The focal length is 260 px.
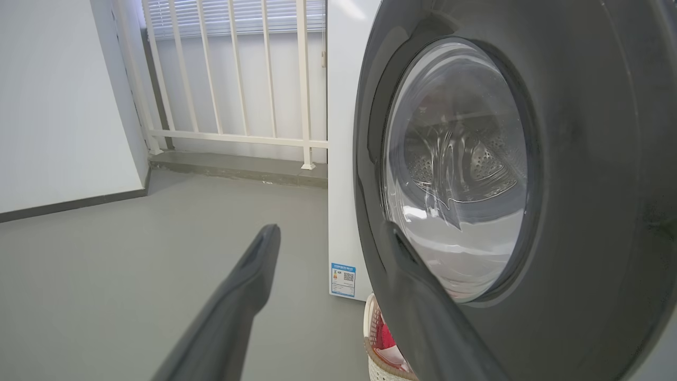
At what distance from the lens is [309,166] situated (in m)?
1.417

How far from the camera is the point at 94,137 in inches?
44.53

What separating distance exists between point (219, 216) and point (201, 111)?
0.677m

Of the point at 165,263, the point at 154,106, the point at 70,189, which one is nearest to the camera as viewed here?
the point at 165,263

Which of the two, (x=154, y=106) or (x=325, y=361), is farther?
(x=154, y=106)

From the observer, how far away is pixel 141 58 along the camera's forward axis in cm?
141.9

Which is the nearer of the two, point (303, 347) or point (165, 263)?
point (303, 347)

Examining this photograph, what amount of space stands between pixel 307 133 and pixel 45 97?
1084mm

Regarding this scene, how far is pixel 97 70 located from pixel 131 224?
649mm

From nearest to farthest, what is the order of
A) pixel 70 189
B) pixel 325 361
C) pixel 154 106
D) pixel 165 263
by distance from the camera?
pixel 325 361, pixel 165 263, pixel 70 189, pixel 154 106

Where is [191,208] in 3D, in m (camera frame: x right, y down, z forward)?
(-0.663, 0.113, 1.202)

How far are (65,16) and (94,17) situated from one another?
3.73 inches

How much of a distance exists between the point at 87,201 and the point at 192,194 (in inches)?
18.23

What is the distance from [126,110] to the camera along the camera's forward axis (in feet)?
4.117

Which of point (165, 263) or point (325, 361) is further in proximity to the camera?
point (165, 263)

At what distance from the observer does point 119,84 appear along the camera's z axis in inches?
47.68

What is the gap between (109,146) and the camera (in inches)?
46.10

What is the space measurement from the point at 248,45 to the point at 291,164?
62.3 centimetres

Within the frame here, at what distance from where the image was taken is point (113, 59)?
1.187m

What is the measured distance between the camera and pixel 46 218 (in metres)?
1.127

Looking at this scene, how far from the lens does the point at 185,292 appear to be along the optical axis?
2.464 ft

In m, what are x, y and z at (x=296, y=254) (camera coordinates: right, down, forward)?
(-0.135, 0.242, 0.905)

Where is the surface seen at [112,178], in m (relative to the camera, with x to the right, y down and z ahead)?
(-1.059, -0.024, 1.225)
